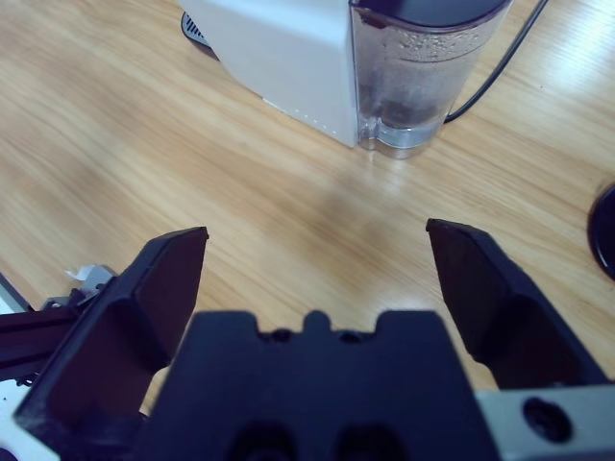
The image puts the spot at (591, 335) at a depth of 25.3 cm.
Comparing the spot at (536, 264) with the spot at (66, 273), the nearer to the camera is the spot at (536, 264).
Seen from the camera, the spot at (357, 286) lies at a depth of 29.3 cm.
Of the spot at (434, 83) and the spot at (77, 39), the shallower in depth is the spot at (434, 83).
